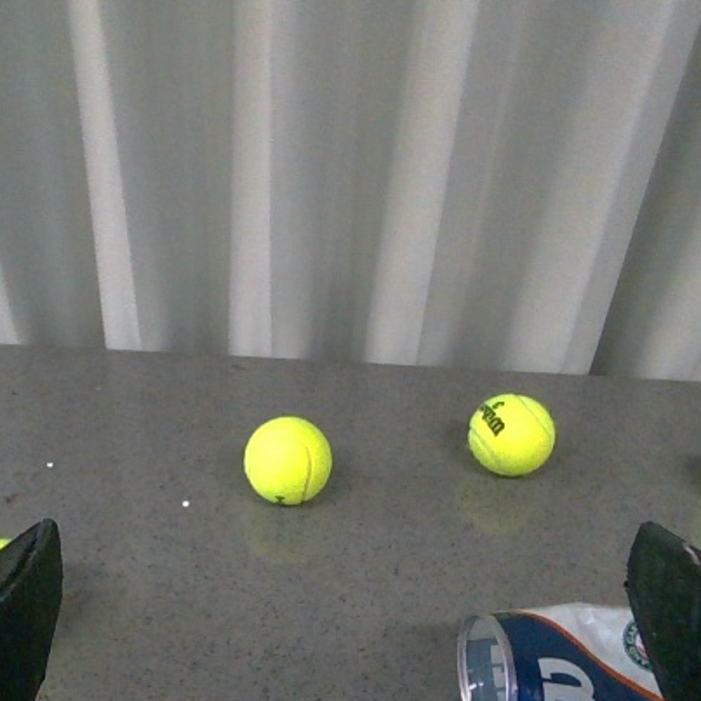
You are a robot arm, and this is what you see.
Prompt: gap between jaw tips and the can?
Response: 29.2 cm.

